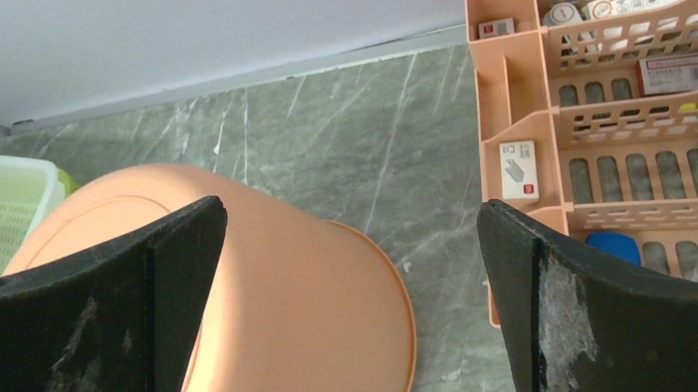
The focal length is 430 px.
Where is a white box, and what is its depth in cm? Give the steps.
Location: (519, 171)
Edges: (516, 141), (521, 200)
Size in the image = sqrt((521 - 516)^2 + (200 - 141)^2) = 59 px
Real size: about 5.5 cm
Depth = focal length * real size / size in the image = 430 * 5.5 / 59 = 40.1 cm
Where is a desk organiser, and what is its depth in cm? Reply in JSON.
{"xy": [627, 180], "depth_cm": 38.3}
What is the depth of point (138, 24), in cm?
53.4
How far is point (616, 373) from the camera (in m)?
0.071
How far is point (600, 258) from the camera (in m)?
0.091
